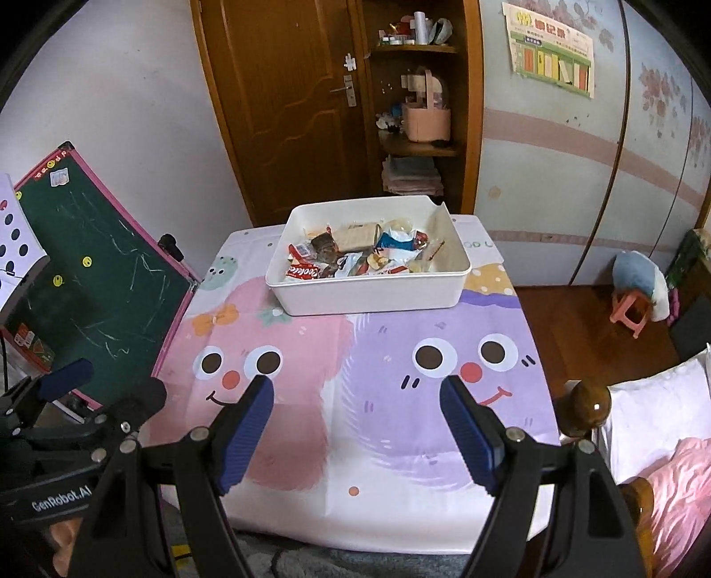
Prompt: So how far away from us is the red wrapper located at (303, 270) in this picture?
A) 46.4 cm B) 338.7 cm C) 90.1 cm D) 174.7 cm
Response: A)

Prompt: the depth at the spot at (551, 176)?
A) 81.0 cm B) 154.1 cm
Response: A)

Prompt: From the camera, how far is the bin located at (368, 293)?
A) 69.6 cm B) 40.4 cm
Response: B)

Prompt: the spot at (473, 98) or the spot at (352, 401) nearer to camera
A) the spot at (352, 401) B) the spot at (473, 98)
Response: A)

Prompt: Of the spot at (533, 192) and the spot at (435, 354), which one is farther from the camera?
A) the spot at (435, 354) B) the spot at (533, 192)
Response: B)

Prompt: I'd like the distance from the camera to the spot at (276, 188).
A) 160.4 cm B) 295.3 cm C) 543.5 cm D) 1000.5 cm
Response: A)

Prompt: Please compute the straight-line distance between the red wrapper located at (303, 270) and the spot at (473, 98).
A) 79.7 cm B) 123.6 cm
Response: A)

